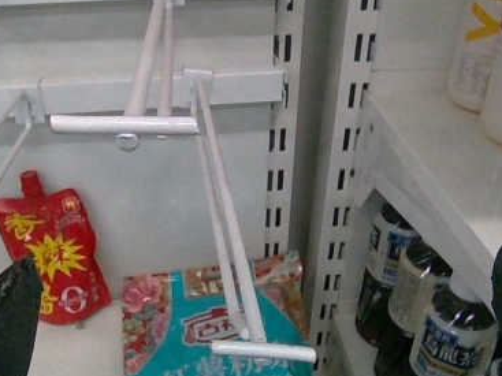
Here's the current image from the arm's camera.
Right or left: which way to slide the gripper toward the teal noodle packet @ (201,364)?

Left, I think.

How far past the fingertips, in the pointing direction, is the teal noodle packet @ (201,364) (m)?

0.264 m.

